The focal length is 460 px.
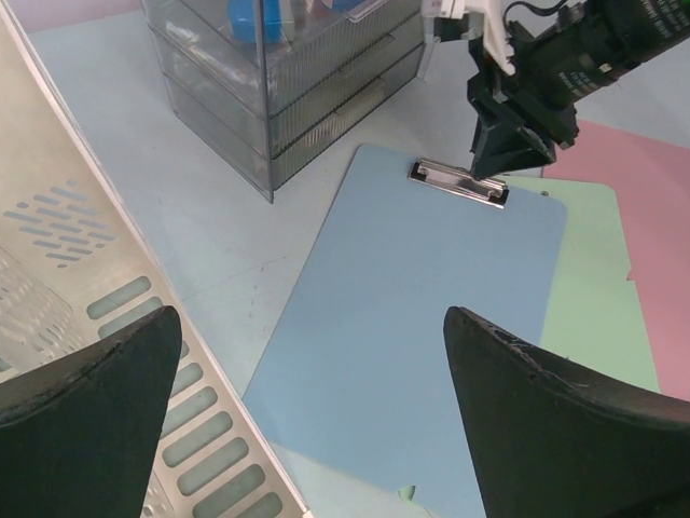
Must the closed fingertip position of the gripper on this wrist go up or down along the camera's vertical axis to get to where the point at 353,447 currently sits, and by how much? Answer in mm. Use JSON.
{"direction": "down", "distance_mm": 130}

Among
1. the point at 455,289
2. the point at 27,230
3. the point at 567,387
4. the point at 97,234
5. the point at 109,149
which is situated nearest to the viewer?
the point at 567,387

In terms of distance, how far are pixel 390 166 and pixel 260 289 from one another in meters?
0.188

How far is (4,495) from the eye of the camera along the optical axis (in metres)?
0.063

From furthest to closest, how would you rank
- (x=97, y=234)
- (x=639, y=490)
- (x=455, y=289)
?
(x=455, y=289) → (x=97, y=234) → (x=639, y=490)

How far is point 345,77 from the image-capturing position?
1.360 ft

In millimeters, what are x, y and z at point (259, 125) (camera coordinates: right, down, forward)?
(-69, -107, 368)

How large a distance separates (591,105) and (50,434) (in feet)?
2.076

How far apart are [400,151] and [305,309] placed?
8.15 inches

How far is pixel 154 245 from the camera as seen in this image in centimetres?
42.4

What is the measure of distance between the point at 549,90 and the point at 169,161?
13.81 inches

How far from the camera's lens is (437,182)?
18.68 inches

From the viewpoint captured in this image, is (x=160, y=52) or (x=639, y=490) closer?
(x=639, y=490)

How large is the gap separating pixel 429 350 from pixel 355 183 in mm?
181

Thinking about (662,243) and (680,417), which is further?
(662,243)

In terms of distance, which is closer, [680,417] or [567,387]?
[680,417]

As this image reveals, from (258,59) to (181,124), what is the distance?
22.2cm

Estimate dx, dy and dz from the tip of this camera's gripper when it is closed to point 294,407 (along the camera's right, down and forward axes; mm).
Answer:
(-29, 102, 225)

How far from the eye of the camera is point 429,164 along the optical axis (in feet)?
1.576

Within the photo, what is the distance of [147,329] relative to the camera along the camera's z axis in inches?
4.66

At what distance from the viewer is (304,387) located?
1.251 feet

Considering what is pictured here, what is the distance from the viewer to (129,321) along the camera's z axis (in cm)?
38.1

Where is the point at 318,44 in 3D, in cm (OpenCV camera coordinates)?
(-2.0, -16.0, 34.6)

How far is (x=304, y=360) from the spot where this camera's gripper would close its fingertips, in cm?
25.2

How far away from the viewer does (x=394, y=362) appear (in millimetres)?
396

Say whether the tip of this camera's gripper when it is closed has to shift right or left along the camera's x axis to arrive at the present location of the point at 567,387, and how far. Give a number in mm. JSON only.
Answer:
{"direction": "right", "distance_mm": 51}

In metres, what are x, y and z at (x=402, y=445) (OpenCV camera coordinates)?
(0.045, 0.147, 0.369)
